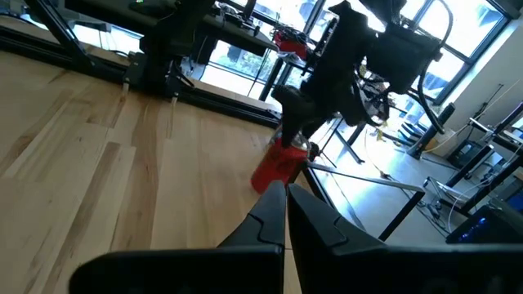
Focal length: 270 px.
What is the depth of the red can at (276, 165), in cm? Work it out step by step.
Actual span ≈ 5.7 cm
Edge pixels: (265, 156), (291, 176)
Apparent span = √((291 − 265)² + (176 − 156)²) = 33 px
Distance from the camera = focal length × actual span ÷ apparent span = 270 × 5.7 ÷ 33 = 46.6 cm
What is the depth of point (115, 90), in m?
0.57
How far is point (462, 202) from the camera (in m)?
3.03
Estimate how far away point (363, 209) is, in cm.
237.2
